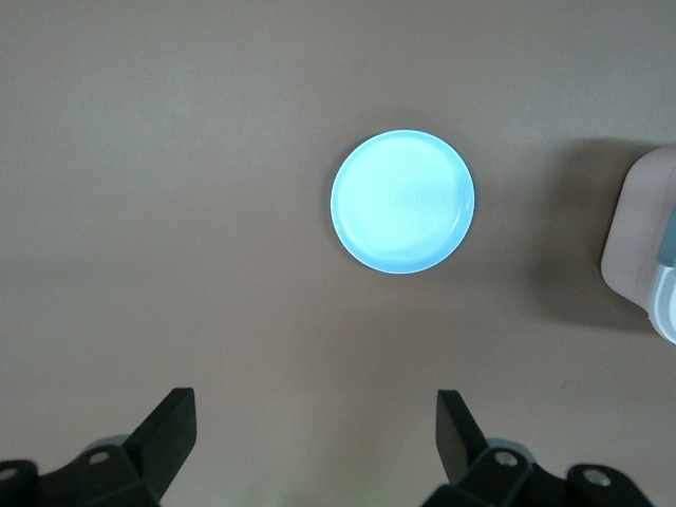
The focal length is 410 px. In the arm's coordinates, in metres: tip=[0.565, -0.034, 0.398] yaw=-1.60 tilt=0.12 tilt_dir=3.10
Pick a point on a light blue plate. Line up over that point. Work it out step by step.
Light blue plate: pixel (402, 194)
Where the gripper would land: (334, 243)
Offset right in the image ≈ 0.092 m
Offset up in the image ≈ 0.064 m
Image right, in the arm's axes = (cos(yaw), sin(yaw)) = (cos(-1.60), sin(-1.60)) = (-0.029, -1.000)
Image up, in the arm's axes = (-sin(yaw), cos(yaw)) = (1.000, -0.029)
Move = offset right · image right + offset up · image up = 0.092 · (-0.029, -1.000) + 0.064 · (1.000, -0.029) = (0.061, -0.094) m
Target = tip + move = (0.565, -0.034) + (0.061, -0.094) = (0.626, -0.128) m
Length of the move = √(0.061² + (-0.094)²) = 0.112 m
Lined up already (within 0.02 m)? 0.112 ≥ 0.02, so no
